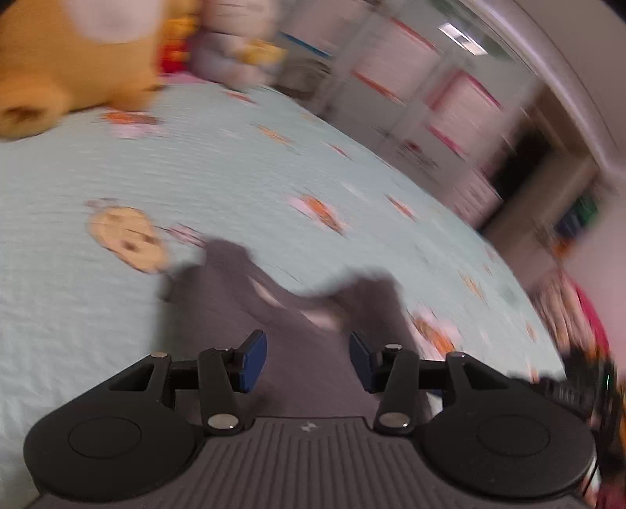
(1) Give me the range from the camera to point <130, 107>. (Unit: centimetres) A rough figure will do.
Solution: 40 cm
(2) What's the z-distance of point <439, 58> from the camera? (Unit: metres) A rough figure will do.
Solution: 1.68 m
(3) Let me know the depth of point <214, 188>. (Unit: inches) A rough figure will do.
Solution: 15 in
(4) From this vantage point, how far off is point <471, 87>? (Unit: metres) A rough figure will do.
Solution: 1.75 m
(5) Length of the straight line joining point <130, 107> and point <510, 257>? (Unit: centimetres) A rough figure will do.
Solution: 315 cm
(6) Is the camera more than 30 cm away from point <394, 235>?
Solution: yes
